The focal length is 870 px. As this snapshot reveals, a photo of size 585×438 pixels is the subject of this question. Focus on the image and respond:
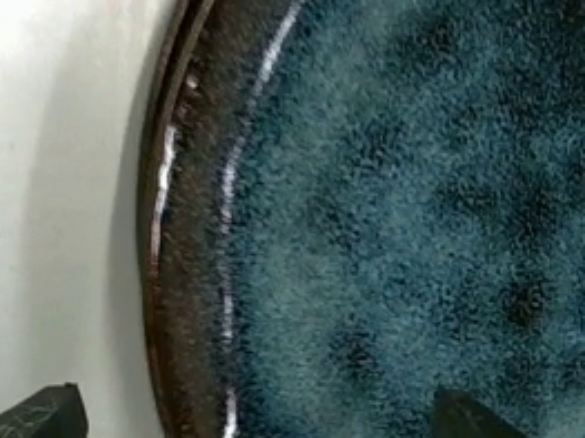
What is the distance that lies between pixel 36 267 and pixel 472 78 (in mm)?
101

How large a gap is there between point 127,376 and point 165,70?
2.74 inches

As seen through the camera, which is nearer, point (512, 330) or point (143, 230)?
point (143, 230)

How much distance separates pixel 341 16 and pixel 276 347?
68mm

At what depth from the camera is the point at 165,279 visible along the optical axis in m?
0.17

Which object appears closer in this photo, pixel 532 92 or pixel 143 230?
pixel 143 230

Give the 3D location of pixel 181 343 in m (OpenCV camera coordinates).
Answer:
(-0.022, 0.024, 0.168)

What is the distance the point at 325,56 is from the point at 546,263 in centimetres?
7.4

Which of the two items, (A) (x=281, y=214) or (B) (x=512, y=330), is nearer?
(A) (x=281, y=214)

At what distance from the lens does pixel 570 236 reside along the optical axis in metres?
0.21

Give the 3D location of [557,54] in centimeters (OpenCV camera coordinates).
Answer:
(5.8, -3.6, 19.6)

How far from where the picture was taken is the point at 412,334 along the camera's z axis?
19.4cm

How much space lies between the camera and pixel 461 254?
0.20 meters

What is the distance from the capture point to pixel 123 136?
0.19 metres

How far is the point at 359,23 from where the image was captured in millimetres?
176

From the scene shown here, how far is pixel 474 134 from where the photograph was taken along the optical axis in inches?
7.57

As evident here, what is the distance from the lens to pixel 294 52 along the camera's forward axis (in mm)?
171

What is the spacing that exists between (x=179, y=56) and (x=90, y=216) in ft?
0.14

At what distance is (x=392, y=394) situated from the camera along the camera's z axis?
19.4 cm

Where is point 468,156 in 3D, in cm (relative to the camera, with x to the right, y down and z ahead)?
(3.8, -1.3, 19.3)
